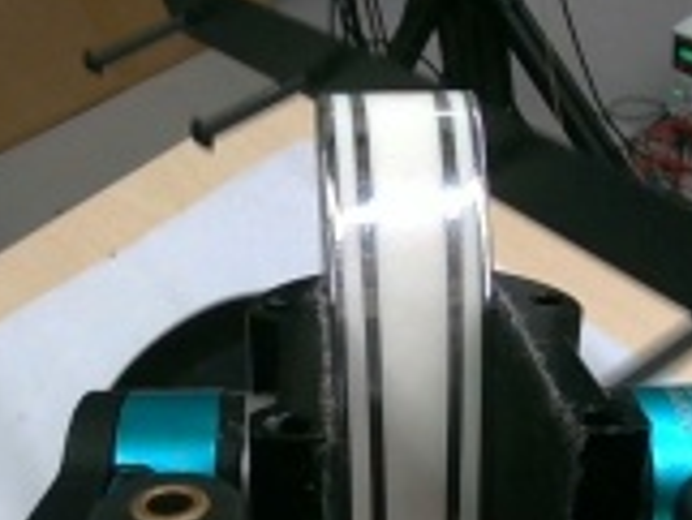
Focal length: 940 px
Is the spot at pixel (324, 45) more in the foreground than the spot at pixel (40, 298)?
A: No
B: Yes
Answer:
B
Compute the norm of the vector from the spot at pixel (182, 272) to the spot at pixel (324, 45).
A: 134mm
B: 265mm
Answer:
B
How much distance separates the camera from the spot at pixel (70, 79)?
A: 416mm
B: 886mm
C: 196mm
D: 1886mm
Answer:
D
